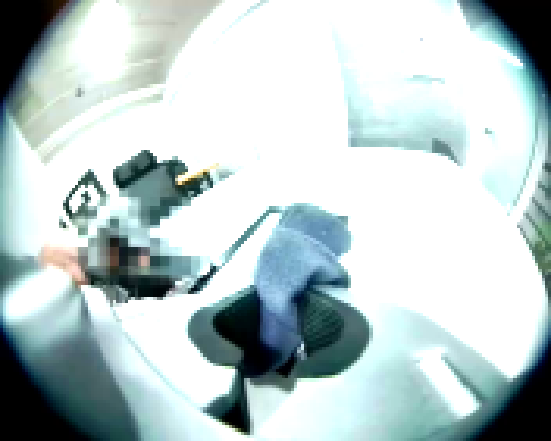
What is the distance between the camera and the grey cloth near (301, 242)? 8.6 cm.
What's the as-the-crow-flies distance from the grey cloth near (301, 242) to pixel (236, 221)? 21.4 cm.
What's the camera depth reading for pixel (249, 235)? 20.9 cm.
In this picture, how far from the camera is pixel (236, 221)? 27.2 cm.
